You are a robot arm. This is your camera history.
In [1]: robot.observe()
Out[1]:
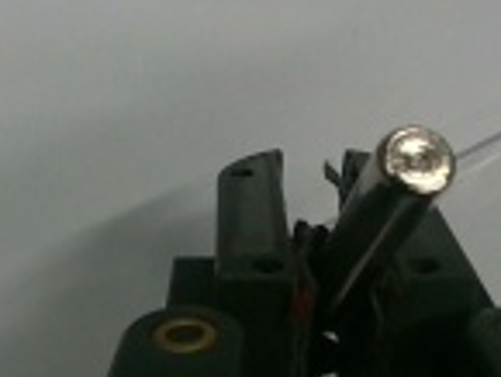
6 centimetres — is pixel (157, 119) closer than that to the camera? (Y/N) N
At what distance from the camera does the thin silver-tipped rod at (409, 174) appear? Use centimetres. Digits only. 7.0
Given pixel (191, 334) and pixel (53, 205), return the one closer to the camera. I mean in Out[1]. pixel (191, 334)
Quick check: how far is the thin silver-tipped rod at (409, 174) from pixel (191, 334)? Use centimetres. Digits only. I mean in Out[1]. 2.6
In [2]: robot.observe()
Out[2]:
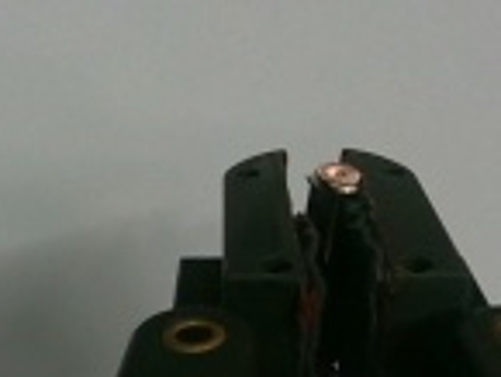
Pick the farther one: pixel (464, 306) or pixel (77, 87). pixel (77, 87)
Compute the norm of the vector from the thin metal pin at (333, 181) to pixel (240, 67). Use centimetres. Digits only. 9.9
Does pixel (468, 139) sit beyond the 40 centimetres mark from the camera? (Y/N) N
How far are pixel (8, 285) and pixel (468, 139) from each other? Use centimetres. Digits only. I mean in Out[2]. 13.0
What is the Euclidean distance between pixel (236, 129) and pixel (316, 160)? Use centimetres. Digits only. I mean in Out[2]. 2.1
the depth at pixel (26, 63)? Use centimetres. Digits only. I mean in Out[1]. 13.6
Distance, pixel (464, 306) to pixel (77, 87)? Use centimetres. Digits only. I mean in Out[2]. 11.4
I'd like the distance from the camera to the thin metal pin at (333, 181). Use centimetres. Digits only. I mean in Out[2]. 9.8
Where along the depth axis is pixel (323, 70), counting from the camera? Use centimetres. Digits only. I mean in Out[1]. 14.5
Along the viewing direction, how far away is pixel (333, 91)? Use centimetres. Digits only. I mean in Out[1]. 14.3
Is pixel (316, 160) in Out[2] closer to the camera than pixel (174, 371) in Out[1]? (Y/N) N
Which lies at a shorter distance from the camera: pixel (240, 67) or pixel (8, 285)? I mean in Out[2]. pixel (8, 285)
